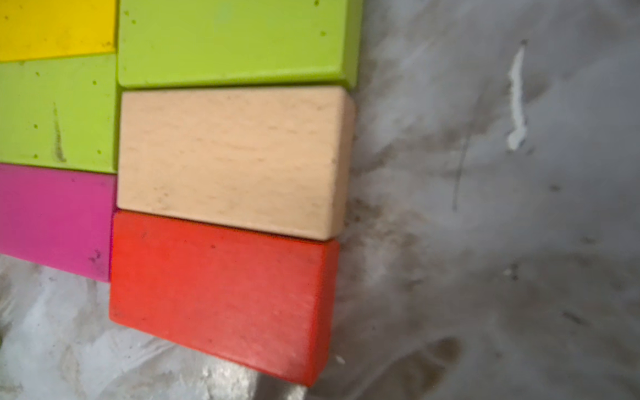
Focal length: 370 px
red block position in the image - (x=224, y=290)
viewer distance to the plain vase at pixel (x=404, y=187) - Not visible.
